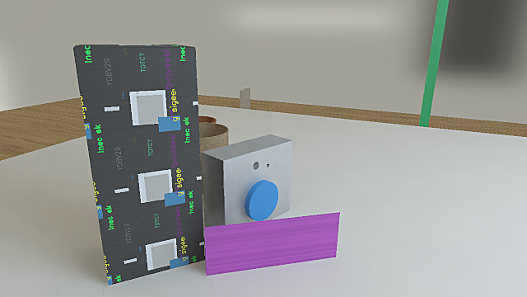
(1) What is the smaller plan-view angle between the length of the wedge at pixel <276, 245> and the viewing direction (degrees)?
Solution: Approximately 76 deg.
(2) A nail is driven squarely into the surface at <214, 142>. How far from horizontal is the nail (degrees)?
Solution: Approximately 0 deg.
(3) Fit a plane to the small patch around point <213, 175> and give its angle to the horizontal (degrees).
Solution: Approximately 90 deg.
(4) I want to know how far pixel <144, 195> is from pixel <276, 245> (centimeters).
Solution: Approximately 13.6 centimetres.
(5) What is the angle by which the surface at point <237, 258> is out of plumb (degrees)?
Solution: Approximately 0 deg.
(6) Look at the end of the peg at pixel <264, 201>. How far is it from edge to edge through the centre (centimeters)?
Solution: Approximately 4.9 centimetres.
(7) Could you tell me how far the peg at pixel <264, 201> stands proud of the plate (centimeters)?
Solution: Approximately 0.8 centimetres.
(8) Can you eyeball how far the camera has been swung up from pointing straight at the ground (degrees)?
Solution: Approximately 72 deg.
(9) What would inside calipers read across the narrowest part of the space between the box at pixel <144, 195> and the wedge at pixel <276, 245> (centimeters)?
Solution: Approximately 1.4 centimetres.
